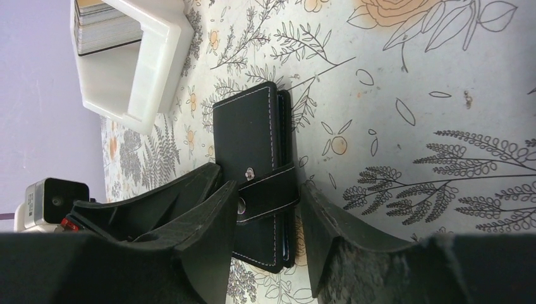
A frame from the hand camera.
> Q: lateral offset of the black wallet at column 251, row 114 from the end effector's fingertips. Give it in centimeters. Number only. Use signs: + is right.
-1.1
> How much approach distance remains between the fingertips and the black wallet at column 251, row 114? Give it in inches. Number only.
1.7
